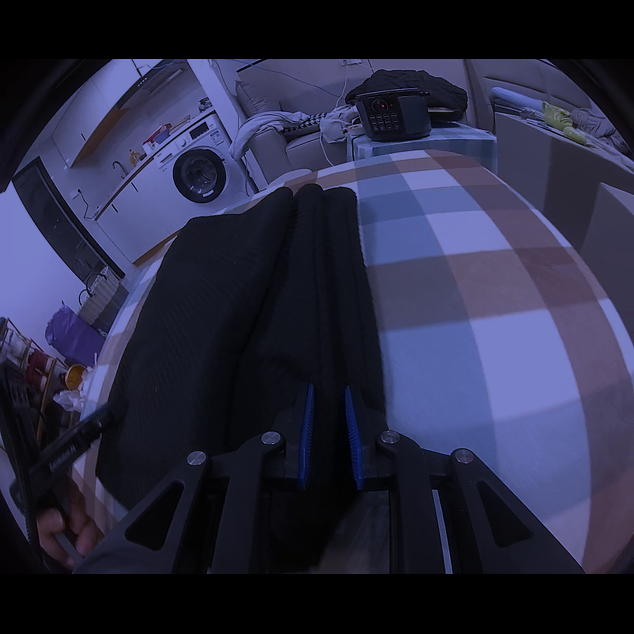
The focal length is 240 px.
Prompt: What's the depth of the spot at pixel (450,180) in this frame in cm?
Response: 21.5 cm

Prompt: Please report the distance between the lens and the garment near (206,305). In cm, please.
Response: 18.7 cm

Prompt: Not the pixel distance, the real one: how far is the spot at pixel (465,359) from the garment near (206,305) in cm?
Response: 19.4 cm

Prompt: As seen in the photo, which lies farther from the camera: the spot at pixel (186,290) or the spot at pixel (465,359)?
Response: The spot at pixel (186,290)

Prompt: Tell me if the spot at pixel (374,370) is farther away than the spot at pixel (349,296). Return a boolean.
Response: False

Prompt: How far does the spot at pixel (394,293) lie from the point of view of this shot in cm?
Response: 15.4 cm

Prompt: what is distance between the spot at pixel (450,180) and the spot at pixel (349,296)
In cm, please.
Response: 21.1 cm

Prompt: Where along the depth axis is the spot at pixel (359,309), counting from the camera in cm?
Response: 14.8 cm

